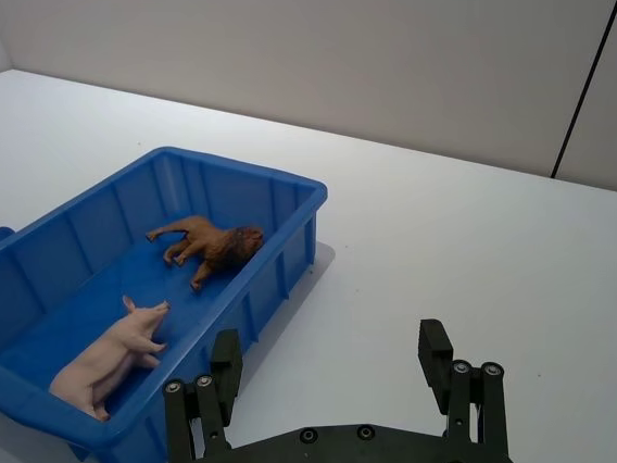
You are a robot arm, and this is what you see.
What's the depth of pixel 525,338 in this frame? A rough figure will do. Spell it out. thirty-one centimetres
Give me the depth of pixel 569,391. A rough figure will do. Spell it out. twenty-eight centimetres
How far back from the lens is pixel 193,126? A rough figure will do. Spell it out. sixty-one centimetres
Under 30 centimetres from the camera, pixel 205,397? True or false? true
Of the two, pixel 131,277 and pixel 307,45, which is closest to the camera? pixel 131,277
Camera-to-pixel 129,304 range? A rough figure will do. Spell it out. thirty-one centimetres
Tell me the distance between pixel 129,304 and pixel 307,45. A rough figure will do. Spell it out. thirty-nine centimetres
